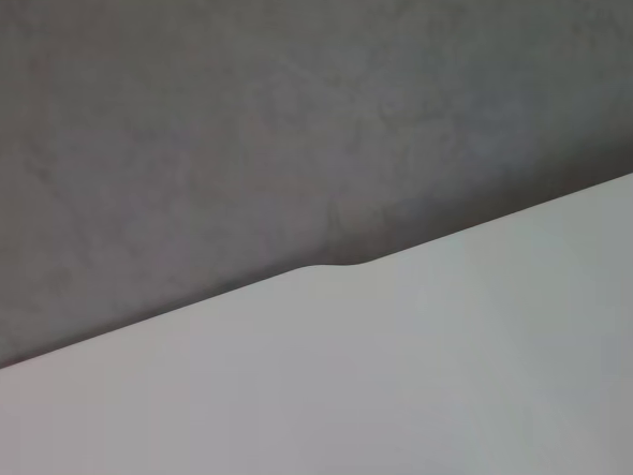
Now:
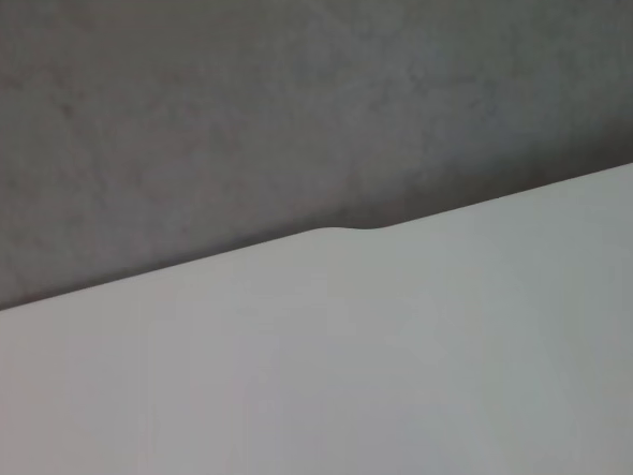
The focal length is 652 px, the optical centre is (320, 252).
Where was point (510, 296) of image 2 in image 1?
[491, 326]
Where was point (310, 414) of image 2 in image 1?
[301, 460]
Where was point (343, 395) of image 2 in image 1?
[333, 438]
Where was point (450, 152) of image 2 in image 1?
[424, 185]
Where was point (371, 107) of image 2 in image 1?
[344, 148]
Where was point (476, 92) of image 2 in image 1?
[445, 126]
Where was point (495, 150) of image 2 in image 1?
[468, 179]
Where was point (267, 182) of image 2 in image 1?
[248, 227]
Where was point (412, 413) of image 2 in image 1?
[401, 453]
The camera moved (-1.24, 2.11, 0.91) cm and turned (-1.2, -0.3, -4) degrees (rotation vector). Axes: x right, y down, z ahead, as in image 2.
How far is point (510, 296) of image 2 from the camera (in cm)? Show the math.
Same point in image 1: (491, 326)
Lens distortion: small
Without the rotation = (491, 326) rotated by (1.2, 0.3, 4) degrees = (489, 324)
Parallax in y = 324 − 296 = 28 px
Pixels from centre = 324 − 252 = 72 px
Depth = (focal length × move down − pixels from centre × move ahead) ÷ parallax = (652 × 2.11 − 72 × 0.91) ÷ 28 = (1375.72 − 65.52) ÷ 28 = 1310.2 ÷ 28 = 46.8 cm
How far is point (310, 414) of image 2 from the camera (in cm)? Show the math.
Same point in image 1: (301, 460)
Lens distortion: small
Without the rotation = (301, 460) rotated by (1.2, 0.3, 4) degrees = (291, 443)
Parallax in y = 443 − 414 = 29 px
Pixels from centre = 443 − 252 = 191 px
Depth = (focal length × move down − pixels from centre × move ahead) ÷ parallax = (652 × 2.11 − 191 × 0.91) ÷ 29 = (1375.72 − 173.81) ÷ 29 = 1201.91 ÷ 29 = 41.4 cm
